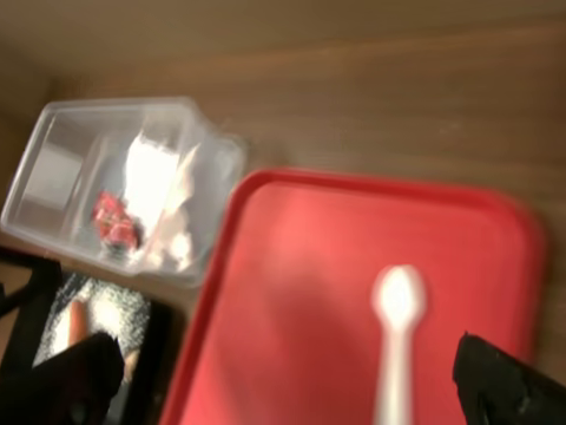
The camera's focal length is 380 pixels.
Seen from the camera, pixel (11,242) lies at a depth of 69.8 centimetres.
Looking at pixel (51,347) and pixel (296,263), what sits nearer the lens is pixel (296,263).
The estimated distance from pixel (51,347) to pixel (296,263) is 40.8 centimetres.
A string stretched from pixel (350,300) to pixel (188,319) would measure 19.8 centimetres.
Between pixel (350,300) and pixel (188,319), the one that comes first in depth is pixel (350,300).
In this photo, of pixel (173,268) and pixel (390,378), the more distant one is pixel (173,268).
